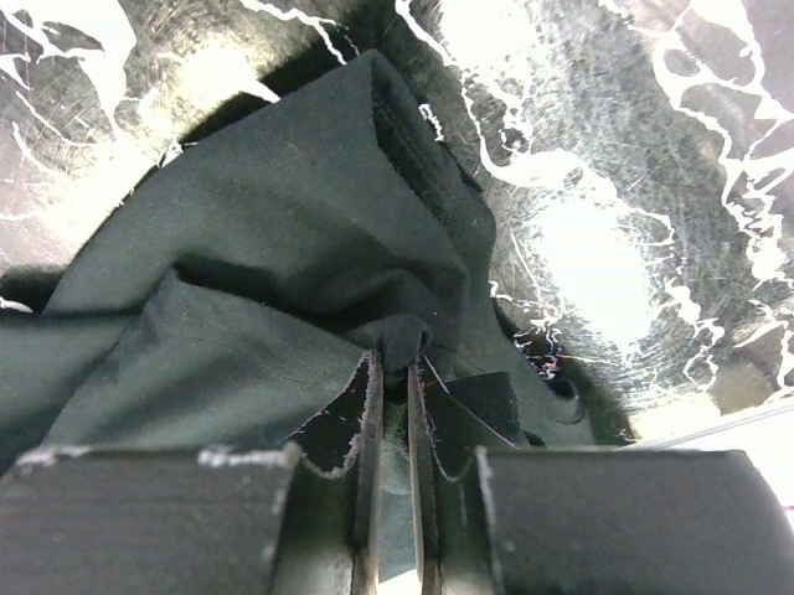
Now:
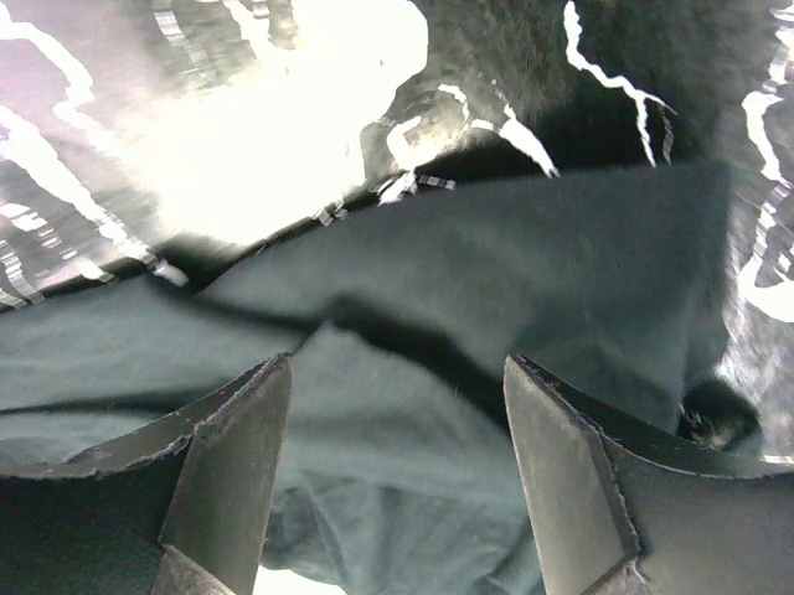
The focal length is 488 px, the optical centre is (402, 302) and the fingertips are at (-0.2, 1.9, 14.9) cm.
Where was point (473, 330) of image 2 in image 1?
[279, 263]
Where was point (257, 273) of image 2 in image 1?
[83, 272]
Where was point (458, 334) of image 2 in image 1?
[270, 271]
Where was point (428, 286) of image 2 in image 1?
[222, 230]
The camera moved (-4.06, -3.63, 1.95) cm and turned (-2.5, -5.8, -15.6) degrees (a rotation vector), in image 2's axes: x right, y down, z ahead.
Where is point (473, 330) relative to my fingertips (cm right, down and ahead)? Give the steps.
Same point in image 1: (279, 263)
Lens distortion: small
Without the rotation = (279, 263) rotated by (2.5, 5.8, 15.6) degrees = (347, 218)
Disparity in x = 347 - 473 = -126 px
Pixels from centre = 347 - 402 = -55 px
Depth = (focal length × move right - pixels from centre × move ahead) / disparity = (488 × (-4.06) - (-55) × 1.95) / (-126) = (-1981.28 - (-107.25)) / (-126) = -1874.03 / (-126) = 14.9 cm
Right of the camera = (x - centre x) × depth / focal length = (473 - 402) × 14.9 / 488 = 2.2 cm
Down from the camera = (y - centre y) × depth / focal length = (330 - 302) × 14.9 / 488 = 0.9 cm
Offset = (right, down, depth) - fingertips = (2.2, 0.9, 14.9) - (-0.2, 1.9, 14.9) = (2.4, -1.0, 0.0) cm
Between the fingers? maybe
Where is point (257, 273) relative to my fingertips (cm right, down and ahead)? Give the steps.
Same point in image 1: (83, 272)
Lens distortion: small
Without the rotation = (83, 272) rotated by (2.5, 5.8, 15.6) degrees = (168, 179)
Disparity in y = 179 - 273 = -94 px
Pixels from centre = 179 - 302 = -123 px
Depth = (focal length × move down - pixels from centre × move ahead) / disparity = (488 × (-3.63) - (-123) × 1.95) / (-94) = (-1771.44 - (-239.85)) / (-94) = -1531.59 / (-94) = 16.3 cm
Right of the camera = (x - centre x) × depth / focal length = (257 - 402) × 16.3 / 488 = -4.8 cm
Down from the camera = (y - centre y) × depth / focal length = (273 - 302) × 16.3 / 488 = -1.0 cm
Offset = (right, down, depth) - fingertips = (-4.8, -1.0, 16.3) - (-0.2, 1.9, 14.9) = (-4.6, -2.9, 1.4) cm
Between the fingers? no
